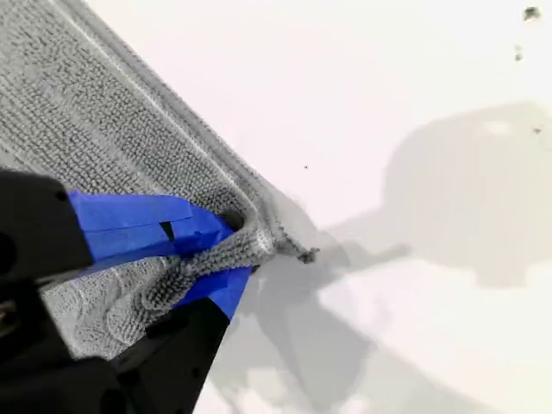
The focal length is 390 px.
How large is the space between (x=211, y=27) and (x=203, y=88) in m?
0.020

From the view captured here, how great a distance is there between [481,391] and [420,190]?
0.089 metres

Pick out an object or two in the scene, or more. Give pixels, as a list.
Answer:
- cloth (96, 139)

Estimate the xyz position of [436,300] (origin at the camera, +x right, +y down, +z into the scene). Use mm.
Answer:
(61, 36, 151)

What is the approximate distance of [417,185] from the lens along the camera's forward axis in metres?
0.136

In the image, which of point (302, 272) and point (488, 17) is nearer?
point (488, 17)

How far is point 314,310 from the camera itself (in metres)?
0.165

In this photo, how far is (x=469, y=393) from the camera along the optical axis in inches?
6.26

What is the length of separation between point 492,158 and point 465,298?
5.5 centimetres

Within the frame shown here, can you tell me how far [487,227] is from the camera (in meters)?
0.135

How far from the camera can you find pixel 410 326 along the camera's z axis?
15.7cm

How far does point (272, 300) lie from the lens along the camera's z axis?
16.8 centimetres

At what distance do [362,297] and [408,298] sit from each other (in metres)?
0.017

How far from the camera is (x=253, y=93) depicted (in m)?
0.137

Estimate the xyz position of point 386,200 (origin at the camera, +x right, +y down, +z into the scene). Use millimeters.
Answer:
(39, -2, 140)

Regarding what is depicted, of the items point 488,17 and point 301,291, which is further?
point 301,291

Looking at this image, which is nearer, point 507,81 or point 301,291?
point 507,81

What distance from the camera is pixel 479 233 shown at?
0.137 metres
